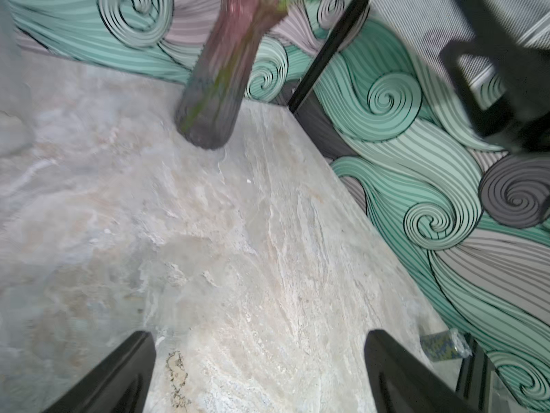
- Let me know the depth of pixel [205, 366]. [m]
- 0.224 m.
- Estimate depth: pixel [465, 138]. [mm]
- 518 mm.
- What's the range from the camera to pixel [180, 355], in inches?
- 8.5 in.
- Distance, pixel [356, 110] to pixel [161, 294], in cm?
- 63.2 cm.
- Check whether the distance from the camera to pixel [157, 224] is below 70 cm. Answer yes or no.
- Yes.
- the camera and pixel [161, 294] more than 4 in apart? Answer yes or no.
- Yes.
